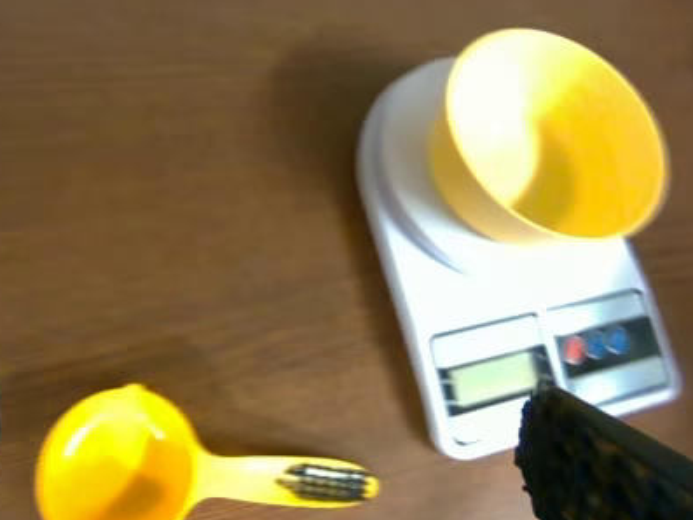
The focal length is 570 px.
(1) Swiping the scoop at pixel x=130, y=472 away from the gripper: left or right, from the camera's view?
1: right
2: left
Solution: 2
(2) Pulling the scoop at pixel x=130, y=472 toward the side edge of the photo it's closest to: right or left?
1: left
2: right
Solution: 1
